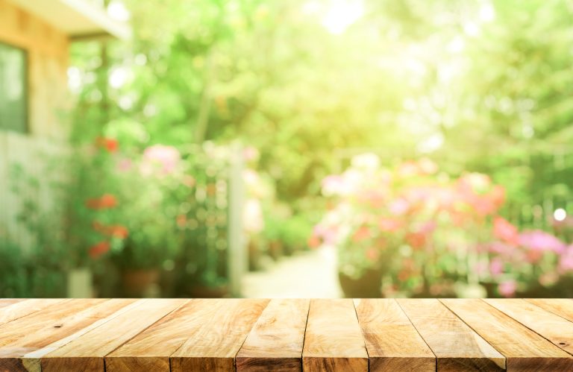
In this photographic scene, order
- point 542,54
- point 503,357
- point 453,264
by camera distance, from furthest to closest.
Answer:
point 542,54
point 453,264
point 503,357

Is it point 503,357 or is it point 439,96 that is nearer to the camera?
point 503,357

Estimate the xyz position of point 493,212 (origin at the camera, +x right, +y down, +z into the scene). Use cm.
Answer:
(178, 23, 518)

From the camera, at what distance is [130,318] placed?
1436 mm

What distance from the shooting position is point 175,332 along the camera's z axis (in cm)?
128

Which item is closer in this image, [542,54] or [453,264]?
[453,264]

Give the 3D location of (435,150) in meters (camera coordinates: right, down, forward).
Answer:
(1.43, -0.34, 5.78)

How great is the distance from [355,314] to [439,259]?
148 inches

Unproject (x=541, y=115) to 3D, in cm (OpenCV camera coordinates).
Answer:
(414, -115, 978)

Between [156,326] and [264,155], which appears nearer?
[156,326]

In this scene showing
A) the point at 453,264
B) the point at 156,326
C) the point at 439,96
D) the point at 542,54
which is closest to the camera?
the point at 156,326

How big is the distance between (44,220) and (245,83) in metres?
7.92

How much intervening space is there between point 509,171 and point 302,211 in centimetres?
636

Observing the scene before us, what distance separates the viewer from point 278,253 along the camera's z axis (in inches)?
351

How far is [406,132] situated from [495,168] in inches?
243

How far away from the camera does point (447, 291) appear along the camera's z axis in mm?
5004

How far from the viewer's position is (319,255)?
9.77 m

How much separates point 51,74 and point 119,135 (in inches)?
84.7

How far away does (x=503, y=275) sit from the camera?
5000 mm

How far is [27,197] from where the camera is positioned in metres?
4.94

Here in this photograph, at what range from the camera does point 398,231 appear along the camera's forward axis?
4.93 m

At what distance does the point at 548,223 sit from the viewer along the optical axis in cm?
538

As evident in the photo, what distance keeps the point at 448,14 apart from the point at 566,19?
2395 mm
